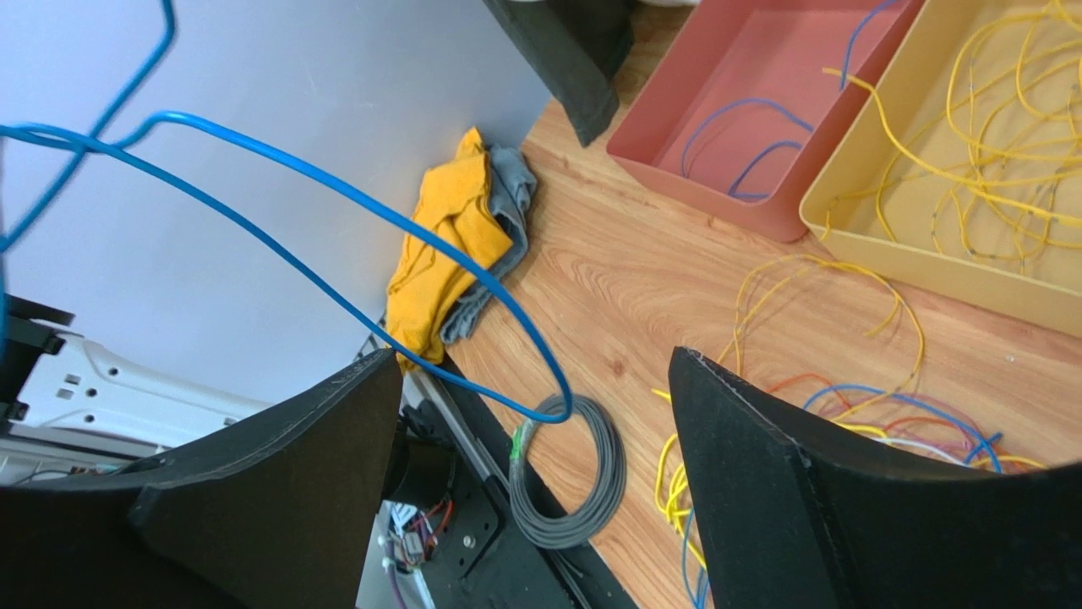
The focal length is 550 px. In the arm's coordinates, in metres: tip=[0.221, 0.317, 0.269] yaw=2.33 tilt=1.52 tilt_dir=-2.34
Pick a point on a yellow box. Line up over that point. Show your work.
Yellow box: pixel (1035, 297)
Where the gripper would land: (841, 528)
Offset right in the picture ≈ 0.123 m
Offset up in the picture ≈ 0.073 m
Picture right, in the arm's axes = (cos(yaw), sin(yaw)) = (cos(2.33), sin(2.33)) = (-0.688, 0.725)
Picture up, in the arm's axes = (-sin(yaw), cos(yaw)) = (-0.725, -0.688)
Move = offset right × picture right + offset up × picture up = 0.123 × (-0.688, 0.725) + 0.073 × (-0.725, -0.688) = (-0.138, 0.039) m
New position = tip + move = (0.221, 0.317) + (-0.138, 0.039) = (0.083, 0.356) m
Length of the move = √((-0.138)² + 0.039²) = 0.143 m
Lined up before the move (within 0.02 m)? 0.143 ≥ 0.02, so no
